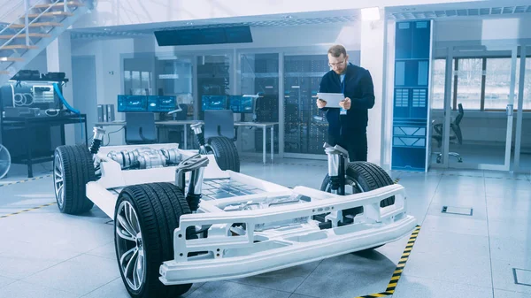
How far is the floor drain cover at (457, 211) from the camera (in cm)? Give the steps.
Endpoints: (441, 209), (473, 212)
Actual size ~ 35.0 cm
Size in the image = sqrt((473 - 441)**2 + (212 - 209)**2) = 32 px
Focal length ~ 500 px
Distance from the camera = focal length * actual size / size in the image = 500 * 35.0 / 32 = 546.9 cm
